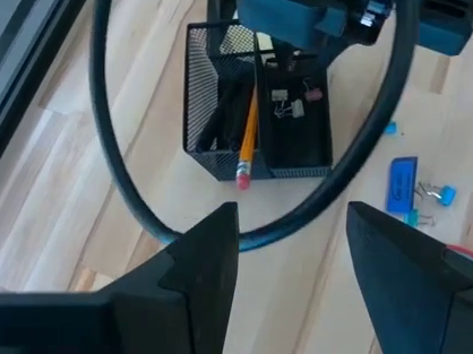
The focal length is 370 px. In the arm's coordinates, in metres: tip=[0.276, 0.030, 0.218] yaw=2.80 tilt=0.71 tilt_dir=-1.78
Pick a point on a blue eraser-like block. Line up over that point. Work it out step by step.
Blue eraser-like block: pixel (401, 186)
Where the gripper would land: (301, 265)
Gap right in the image ≈ 0.085 m
Gap up in the image ≈ 0.062 m
Image right, in the arm's axes = (cos(yaw), sin(yaw)) = (cos(2.80), sin(2.80)) = (-0.942, 0.335)
Image up, in the arm's axes = (-sin(yaw), cos(yaw)) = (-0.335, -0.942)
Move = gap right × image right + gap up × image up = 0.085 × (-0.942, 0.335) + 0.062 × (-0.335, -0.942) = (-0.101, -0.030) m
New position = tip + move = (0.276, 0.030) + (-0.101, -0.030) = (0.175, 0.000) m
Distance to move = √((-0.101)² + (-0.030)²) = 0.105 m
Lined up before moving (within 0.02 m)? 0.105 ≥ 0.02, so no
